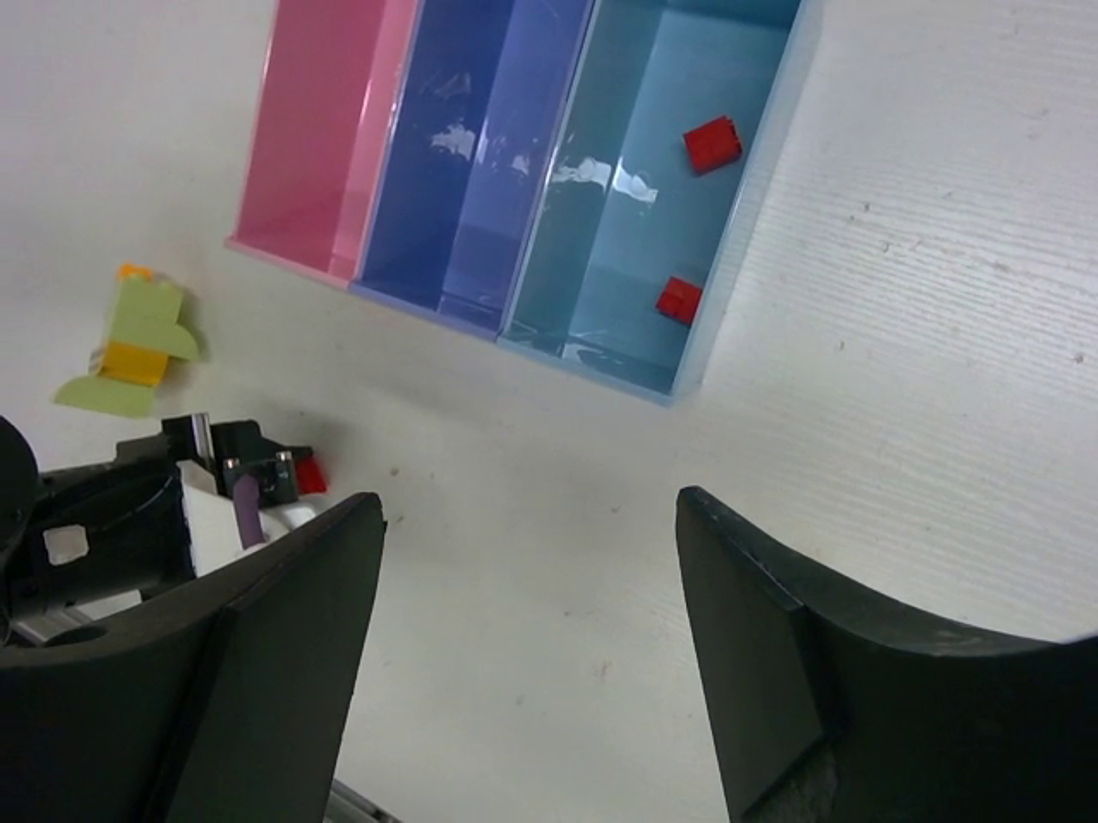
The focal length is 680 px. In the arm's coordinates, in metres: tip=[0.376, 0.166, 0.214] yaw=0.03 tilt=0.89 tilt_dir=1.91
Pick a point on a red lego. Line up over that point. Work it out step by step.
Red lego: pixel (714, 146)
Spot straight below the gripper: (681, 438)
Gap right in the image ≈ 0.020 m
Gap up in the image ≈ 0.126 m
Image right, in the arm's axes = (cos(yaw), sin(yaw)) = (cos(0.03), sin(0.03)) = (1.000, 0.030)
Image up, in the arm's axes = (-sin(yaw), cos(yaw)) = (-0.030, 1.000)
Move = gap right × image right + gap up × image up = 0.020 × (1.000, 0.030) + 0.126 × (-0.030, 1.000) = (0.016, 0.127) m
Goal = tip + move = (0.376, 0.166) + (0.016, 0.127) = (0.392, 0.293) m
Length of the move = √(0.016² + 0.127²) = 0.128 m
Lined up already (within 0.02 m)? 0.128 ≥ 0.02, so no
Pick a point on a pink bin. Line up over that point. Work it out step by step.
Pink bin: pixel (333, 76)
Spot straight below the gripper: (681, 438)
Gap right in the image ≈ -0.166 m
Gap up in the image ≈ 0.182 m
Image right, in the arm's axes = (cos(yaw), sin(yaw)) = (cos(0.03), sin(0.03)) = (1.000, 0.030)
Image up, in the arm's axes = (-sin(yaw), cos(yaw)) = (-0.030, 1.000)
Move = gap right × image right + gap up × image up = -0.166 × (1.000, 0.030) + 0.182 × (-0.030, 1.000) = (-0.171, 0.177) m
Goal = tip + move = (0.376, 0.166) + (-0.171, 0.177) = (0.205, 0.343) m
Length of the move = √((-0.171)² + 0.177²) = 0.246 m
Lined up already (within 0.02 m)? 0.246 ≥ 0.02, so no
